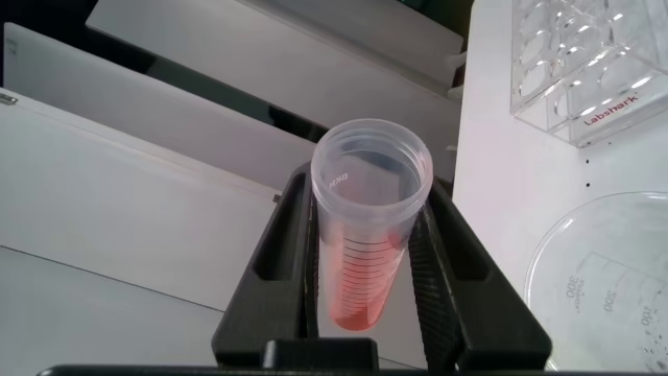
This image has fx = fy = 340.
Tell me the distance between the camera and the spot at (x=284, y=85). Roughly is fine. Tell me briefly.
Around 1.5 m.
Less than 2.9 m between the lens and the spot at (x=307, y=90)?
yep
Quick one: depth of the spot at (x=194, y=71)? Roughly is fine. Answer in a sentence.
I'd say 1.5 m.
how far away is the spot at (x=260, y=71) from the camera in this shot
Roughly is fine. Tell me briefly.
Depth: 1.5 m.
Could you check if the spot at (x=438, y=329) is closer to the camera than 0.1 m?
yep
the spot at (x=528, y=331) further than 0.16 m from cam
nope
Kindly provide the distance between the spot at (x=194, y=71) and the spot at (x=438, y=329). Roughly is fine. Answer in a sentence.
It's about 1.6 m.
